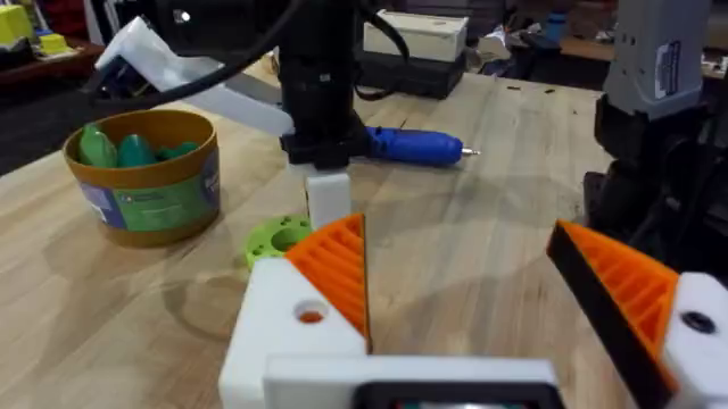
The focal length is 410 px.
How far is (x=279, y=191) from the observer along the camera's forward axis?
519mm

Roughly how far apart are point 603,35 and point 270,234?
6.164 feet

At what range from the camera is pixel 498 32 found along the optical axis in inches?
61.38

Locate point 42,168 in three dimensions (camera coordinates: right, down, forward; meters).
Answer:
(-0.422, -0.053, 0.549)

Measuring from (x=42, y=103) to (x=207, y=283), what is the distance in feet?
11.510

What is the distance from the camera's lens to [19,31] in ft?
4.328

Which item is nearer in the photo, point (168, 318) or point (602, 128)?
point (168, 318)

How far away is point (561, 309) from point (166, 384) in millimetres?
333

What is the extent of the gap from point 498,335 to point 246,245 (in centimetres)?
24.4

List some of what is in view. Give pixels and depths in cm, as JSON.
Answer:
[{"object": "bucket", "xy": [145, 176], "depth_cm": 36.8}]

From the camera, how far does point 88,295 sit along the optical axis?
0.371 m

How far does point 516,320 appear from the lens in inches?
14.24

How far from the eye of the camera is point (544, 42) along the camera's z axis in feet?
5.067

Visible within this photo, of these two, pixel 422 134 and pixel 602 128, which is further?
pixel 422 134

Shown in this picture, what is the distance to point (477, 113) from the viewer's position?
744 mm

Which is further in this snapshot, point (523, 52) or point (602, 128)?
point (523, 52)

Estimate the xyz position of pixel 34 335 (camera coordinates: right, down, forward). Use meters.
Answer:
(-0.264, 0.103, 0.335)

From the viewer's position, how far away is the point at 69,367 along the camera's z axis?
1.027 feet
